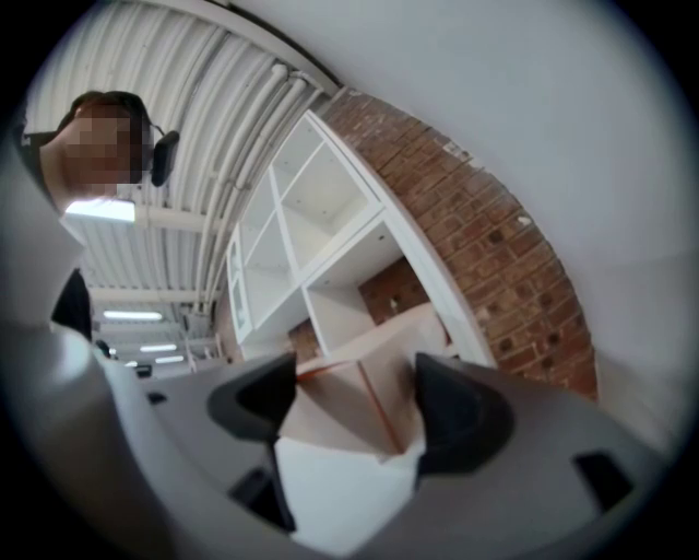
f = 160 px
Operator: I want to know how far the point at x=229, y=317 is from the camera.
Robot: 2036 millimetres
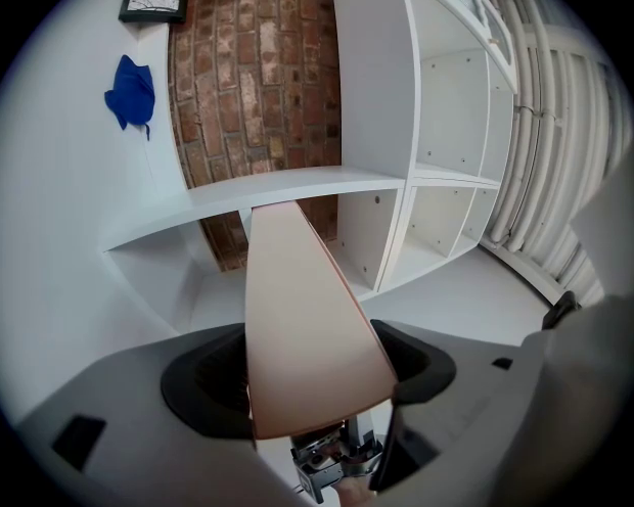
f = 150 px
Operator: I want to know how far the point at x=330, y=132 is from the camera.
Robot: 391 millimetres
